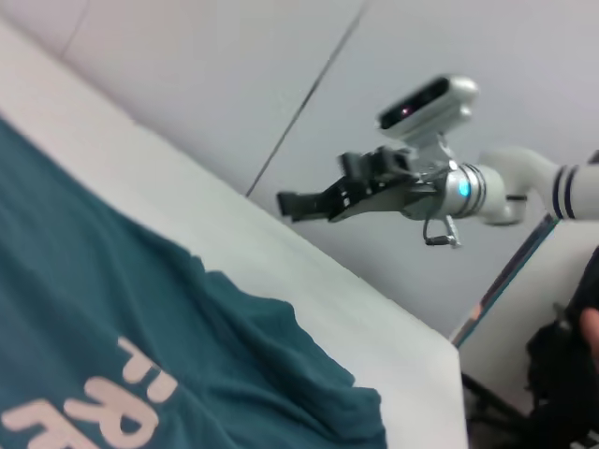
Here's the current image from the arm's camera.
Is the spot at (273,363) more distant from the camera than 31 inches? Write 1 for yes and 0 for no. 0
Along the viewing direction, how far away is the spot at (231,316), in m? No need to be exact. Around 0.47 meters.
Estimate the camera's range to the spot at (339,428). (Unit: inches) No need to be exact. 17 inches from the camera.
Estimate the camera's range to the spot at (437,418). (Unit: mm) The spot at (437,418) sits about 584 millimeters away.
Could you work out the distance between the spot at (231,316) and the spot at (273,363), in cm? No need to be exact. Best guess: 6 centimeters.
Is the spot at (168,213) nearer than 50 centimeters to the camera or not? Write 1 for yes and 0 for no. 0
